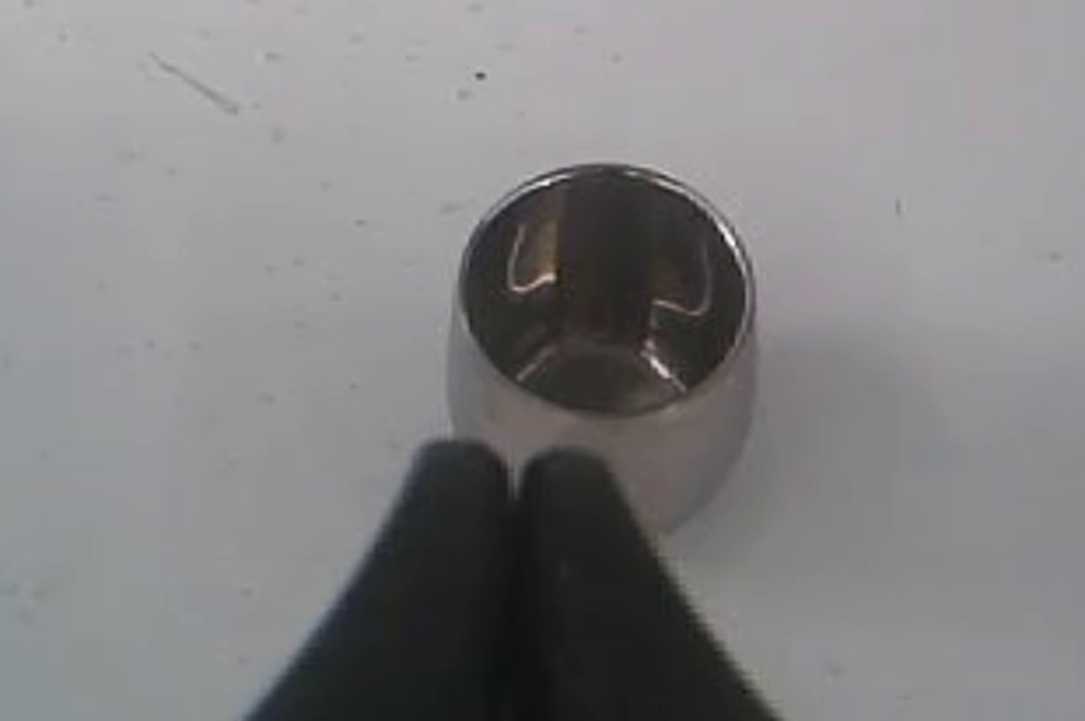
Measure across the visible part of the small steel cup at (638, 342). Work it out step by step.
True size: about 7.2 cm
Endpoints: (463, 262), (749, 394)
Size in the image = sqrt((749 - 463)^2 + (394 - 262)^2) = 315 px
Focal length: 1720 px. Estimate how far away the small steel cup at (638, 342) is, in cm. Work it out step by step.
Distance from the camera = focal length * true size / size in the image = 1720 * 7.2 / 315 = 39.3 cm
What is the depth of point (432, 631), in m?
0.090
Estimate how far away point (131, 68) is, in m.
0.526
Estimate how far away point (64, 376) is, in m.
0.458
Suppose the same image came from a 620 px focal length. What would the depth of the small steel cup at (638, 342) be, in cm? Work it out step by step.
Distance from the camera = focal length * true size / size in the image = 620 * 7.2 / 315 = 14.2 cm
